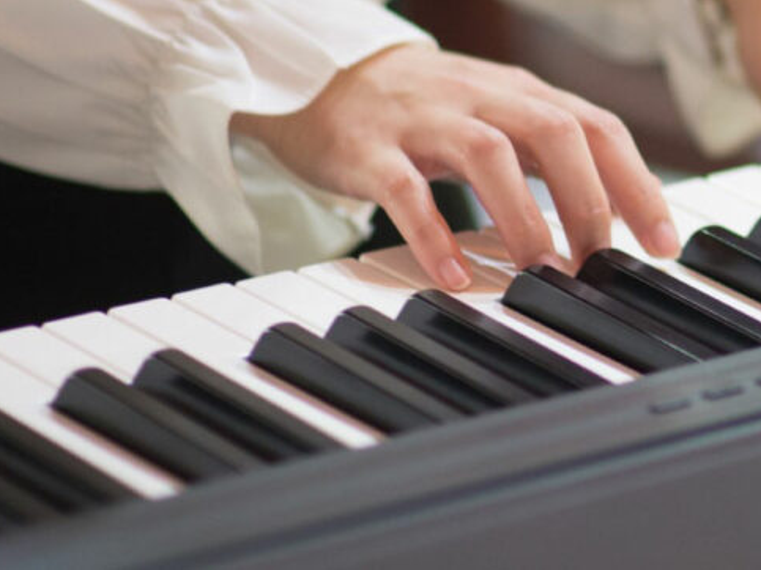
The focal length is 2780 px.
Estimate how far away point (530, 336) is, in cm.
91.7
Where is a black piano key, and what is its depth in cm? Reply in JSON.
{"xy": [676, 303], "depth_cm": 93.8}
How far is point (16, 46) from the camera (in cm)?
103.6
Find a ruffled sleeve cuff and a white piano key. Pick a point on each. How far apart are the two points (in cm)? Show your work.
Ruffled sleeve cuff: at (263, 79), depth ≈ 102.3 cm
White piano key: at (498, 312), depth ≈ 93.3 cm
Difference across the image ≈ 12.4 cm
Depth difference = 102.3 − 93.3 = 9.0 cm
Distance = √(difference across the image² + depth difference²) = √(12.4² + 9.0²) = 15.3 cm
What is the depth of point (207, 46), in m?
1.031
